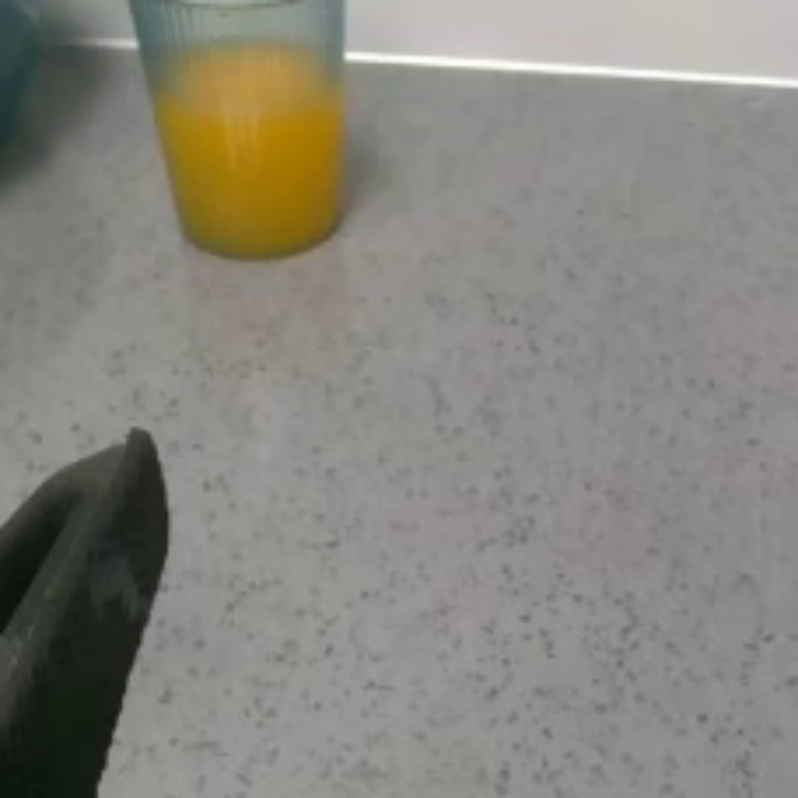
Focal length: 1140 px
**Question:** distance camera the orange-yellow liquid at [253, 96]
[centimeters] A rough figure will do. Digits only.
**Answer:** 43

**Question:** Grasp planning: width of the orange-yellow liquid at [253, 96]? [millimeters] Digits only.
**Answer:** 70

